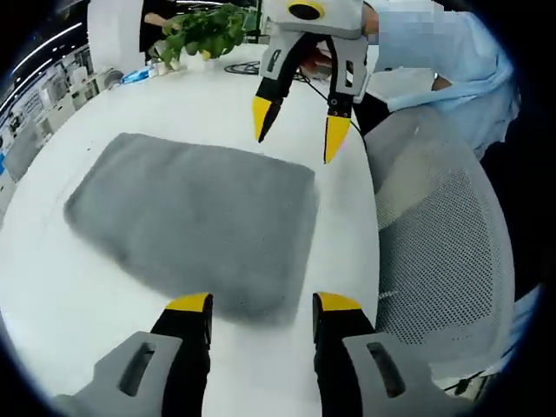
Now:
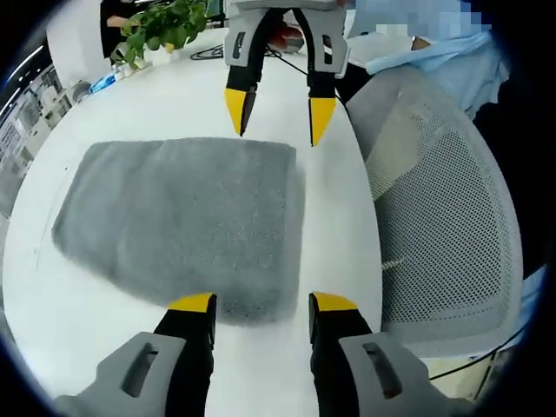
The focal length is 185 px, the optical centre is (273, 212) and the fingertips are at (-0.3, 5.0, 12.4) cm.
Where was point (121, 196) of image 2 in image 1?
[141, 187]
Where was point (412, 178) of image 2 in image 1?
[417, 212]
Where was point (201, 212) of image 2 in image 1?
[217, 215]
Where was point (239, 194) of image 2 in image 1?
[256, 204]
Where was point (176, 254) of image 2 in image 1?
[189, 250]
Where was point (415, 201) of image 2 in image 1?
[417, 232]
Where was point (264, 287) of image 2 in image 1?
[269, 291]
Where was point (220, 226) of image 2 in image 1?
[234, 230]
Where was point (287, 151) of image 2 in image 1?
[306, 173]
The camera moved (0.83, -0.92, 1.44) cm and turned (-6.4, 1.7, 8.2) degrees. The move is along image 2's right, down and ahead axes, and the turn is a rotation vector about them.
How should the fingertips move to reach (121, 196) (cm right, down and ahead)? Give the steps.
Same point in image 1: (141, 187)
Lens distortion: too large to triangulate
Depth by eye ~ 16.9 cm
Right of the camera ~ -18.6 cm
Down from the camera ~ -1.9 cm
Offset = (right, down, depth) - fingertips = (-18.6, -1.9, 16.9) - (-0.3, 5.0, 12.4) = (-18.3, -6.9, 4.5) cm
Is that point where the fingertips would close? no
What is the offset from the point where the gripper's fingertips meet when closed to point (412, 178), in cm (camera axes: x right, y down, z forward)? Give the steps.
Same point in image 1: (417, 212)
Lens distortion: too large to triangulate
Depth by eye ~ 19.0 cm
Right of the camera ~ 18.3 cm
Down from the camera ~ -4.4 cm
Offset = (right, down, depth) - fingertips = (18.3, -4.4, 19.0) - (-0.3, 5.0, 12.4) = (18.6, -9.4, 6.6) cm
Is that point where the fingertips would close? no
